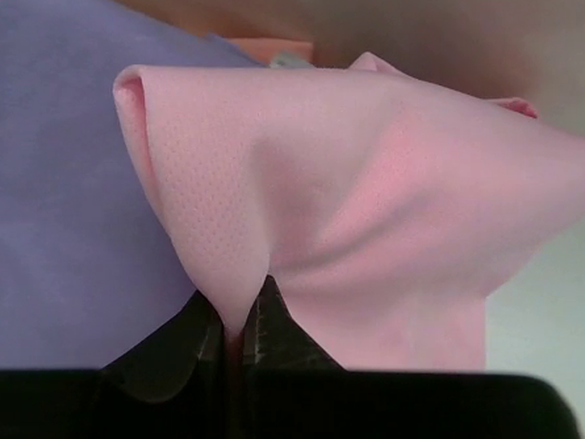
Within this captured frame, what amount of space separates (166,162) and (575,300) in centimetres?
33.1

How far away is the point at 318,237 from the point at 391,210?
0.02 metres

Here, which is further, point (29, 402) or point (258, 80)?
point (258, 80)

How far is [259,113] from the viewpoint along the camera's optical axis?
0.382 ft

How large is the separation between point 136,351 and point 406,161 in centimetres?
9.0

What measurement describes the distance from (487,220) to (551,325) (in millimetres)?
227

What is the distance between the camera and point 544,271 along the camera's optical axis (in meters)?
0.35

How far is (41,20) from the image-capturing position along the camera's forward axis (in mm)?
176

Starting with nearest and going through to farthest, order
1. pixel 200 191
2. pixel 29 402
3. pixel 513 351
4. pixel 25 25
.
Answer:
pixel 29 402
pixel 200 191
pixel 25 25
pixel 513 351

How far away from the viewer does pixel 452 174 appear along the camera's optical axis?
150 millimetres

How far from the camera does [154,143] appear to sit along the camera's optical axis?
10.6 centimetres

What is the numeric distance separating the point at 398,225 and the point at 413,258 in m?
0.01

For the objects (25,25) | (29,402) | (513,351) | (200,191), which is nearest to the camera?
(29,402)

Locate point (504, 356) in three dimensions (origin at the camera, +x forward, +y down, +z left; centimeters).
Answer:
(33.7, 8.8, -13.5)

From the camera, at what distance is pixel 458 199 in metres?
0.15

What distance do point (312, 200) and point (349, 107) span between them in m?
0.03

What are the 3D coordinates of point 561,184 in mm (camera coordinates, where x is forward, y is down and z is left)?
(165, -11, -84)

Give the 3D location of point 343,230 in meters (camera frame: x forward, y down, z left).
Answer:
(0.140, 0.003, -0.014)

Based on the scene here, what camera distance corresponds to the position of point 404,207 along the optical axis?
0.15 metres

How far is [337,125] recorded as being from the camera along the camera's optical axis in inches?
5.05

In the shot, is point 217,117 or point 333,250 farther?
point 333,250

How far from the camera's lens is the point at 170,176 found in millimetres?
107

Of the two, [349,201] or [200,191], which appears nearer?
[200,191]
